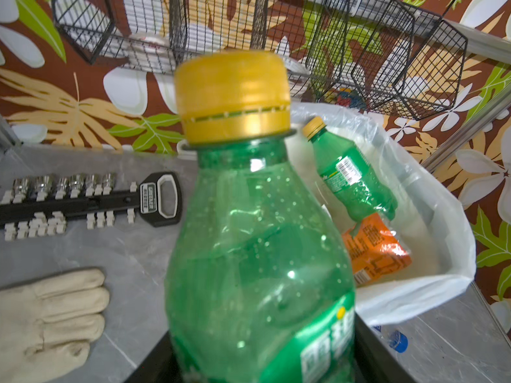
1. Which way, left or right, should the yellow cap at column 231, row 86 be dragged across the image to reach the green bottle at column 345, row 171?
Right.
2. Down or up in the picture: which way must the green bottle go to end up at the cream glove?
Down.
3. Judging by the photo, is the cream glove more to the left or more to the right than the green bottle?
Left.
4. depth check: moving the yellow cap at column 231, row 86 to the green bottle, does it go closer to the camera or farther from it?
Farther.
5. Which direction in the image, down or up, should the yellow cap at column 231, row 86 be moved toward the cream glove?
Down.
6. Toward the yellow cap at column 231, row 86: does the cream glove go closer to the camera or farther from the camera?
Closer.
